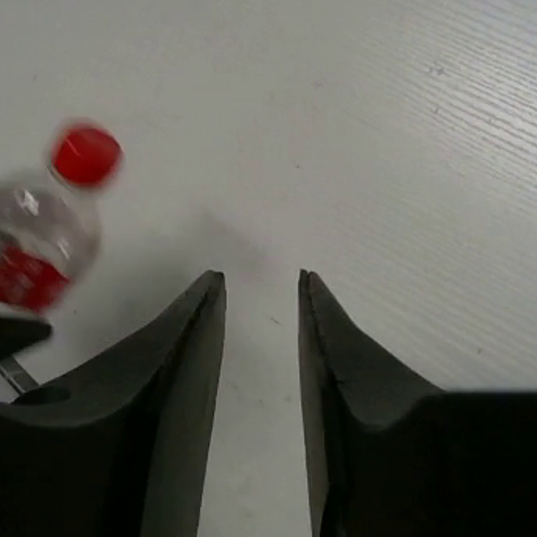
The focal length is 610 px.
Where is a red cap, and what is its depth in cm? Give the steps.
Pixel: (87, 152)
Endpoints: (56, 141), (116, 170)
Apparent size = √((116 - 56)² + (170 - 141)²) = 67 px
Physical size ≈ 2.2 cm
Distance = focal length × physical size / apparent size = 610 × 2.2 / 67 = 20.0 cm
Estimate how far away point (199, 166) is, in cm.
41.9
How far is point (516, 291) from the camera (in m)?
0.315
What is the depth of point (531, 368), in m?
0.308
